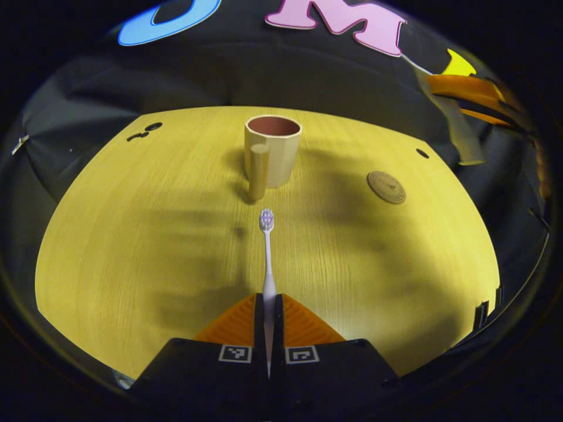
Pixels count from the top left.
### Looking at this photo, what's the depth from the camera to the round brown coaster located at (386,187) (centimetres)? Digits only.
32.6

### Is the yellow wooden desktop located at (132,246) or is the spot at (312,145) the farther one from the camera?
spot at (312,145)

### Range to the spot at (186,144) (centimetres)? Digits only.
33.0

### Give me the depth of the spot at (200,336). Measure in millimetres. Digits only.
73

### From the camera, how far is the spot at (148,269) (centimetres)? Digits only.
17.1

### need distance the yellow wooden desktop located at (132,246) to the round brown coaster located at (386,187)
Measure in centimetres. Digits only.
43.8

